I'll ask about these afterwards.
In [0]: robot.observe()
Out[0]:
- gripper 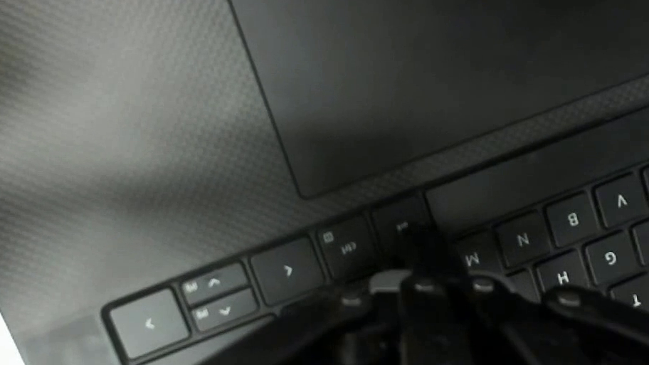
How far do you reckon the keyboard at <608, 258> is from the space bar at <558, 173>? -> It comes to 1.4 inches.
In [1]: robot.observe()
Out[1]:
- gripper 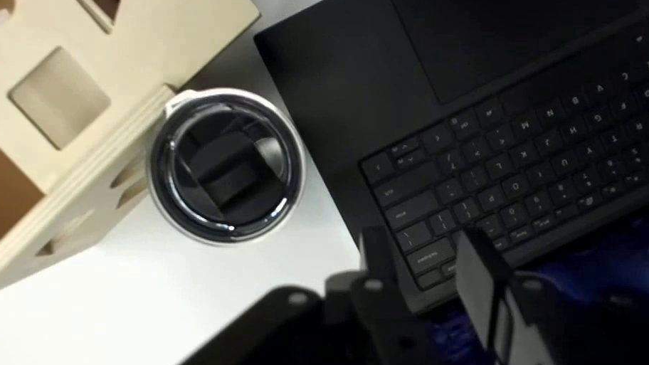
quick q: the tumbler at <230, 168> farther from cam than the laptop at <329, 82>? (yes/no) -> No
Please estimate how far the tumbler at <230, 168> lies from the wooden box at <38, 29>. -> Straight line: 4.1 inches.
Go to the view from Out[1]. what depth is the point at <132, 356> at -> It's roughly 14.9 inches from the lens.
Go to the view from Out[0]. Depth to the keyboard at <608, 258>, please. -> I'd estimate 7.1 inches.
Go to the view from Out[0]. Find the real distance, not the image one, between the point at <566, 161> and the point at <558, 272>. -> I'd say 1.5 inches.
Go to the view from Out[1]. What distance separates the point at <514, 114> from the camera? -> It's about 14.4 inches away.
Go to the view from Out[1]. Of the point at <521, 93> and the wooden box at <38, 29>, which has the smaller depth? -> The wooden box at <38, 29>.
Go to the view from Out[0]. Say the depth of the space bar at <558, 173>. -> It's 6.9 inches away.
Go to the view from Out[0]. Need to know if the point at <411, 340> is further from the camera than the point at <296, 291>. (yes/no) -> No
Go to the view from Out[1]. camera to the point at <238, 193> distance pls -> I'd say 9.4 inches.
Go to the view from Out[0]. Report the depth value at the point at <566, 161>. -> Around 7.0 inches.
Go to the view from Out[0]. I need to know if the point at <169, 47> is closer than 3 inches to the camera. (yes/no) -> No
